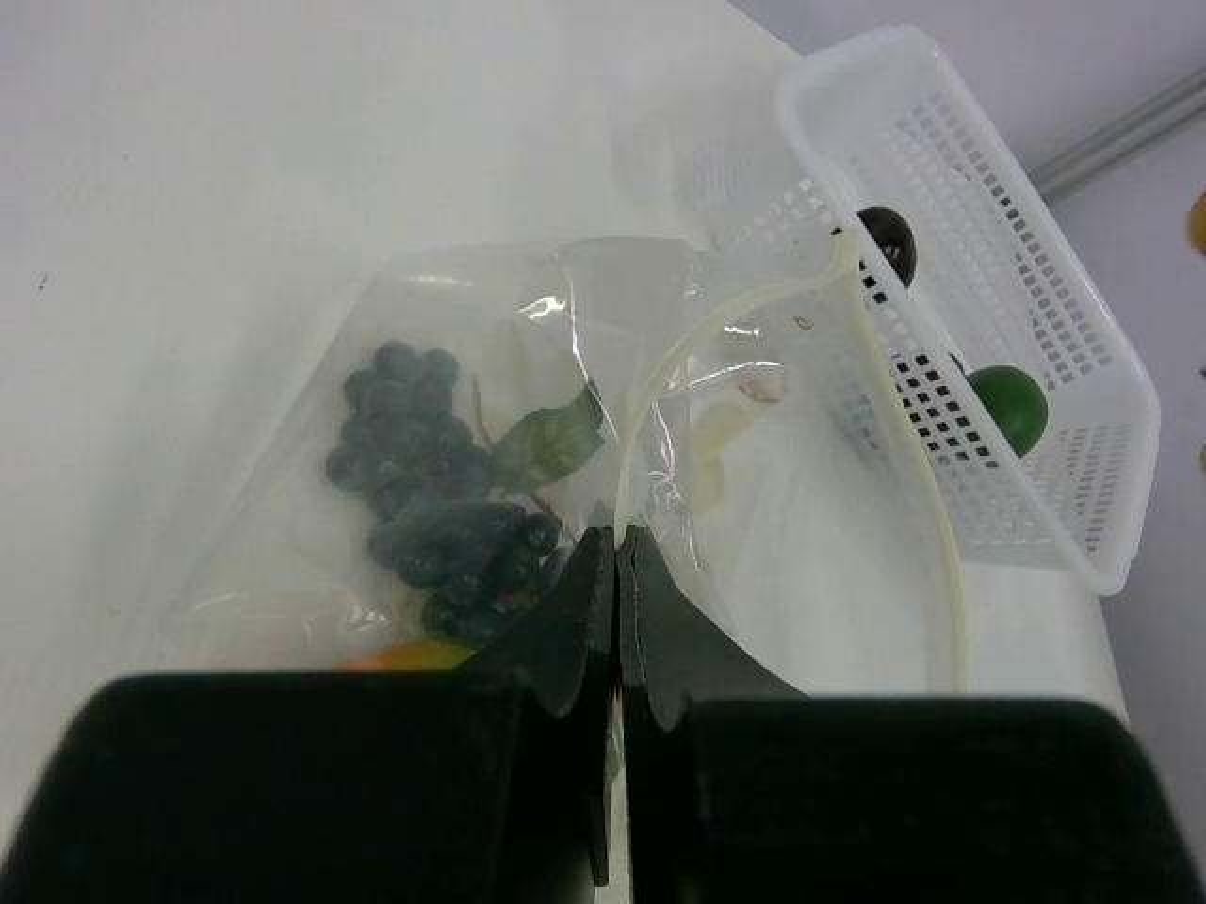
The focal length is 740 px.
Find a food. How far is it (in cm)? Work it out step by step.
Position in the image: (1014, 400)
Edges: (993, 367), (1039, 438)
Size in pixels = sqrt((1039 - 993)**2 + (438 - 367)**2) = 85 px
Real size ~ 5.9 cm
Depth = focal length * real size / size in pixels = 740 * 5.9 / 85 = 51.4 cm
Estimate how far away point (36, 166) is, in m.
0.263
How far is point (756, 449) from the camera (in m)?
0.435
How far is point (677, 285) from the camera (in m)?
0.437
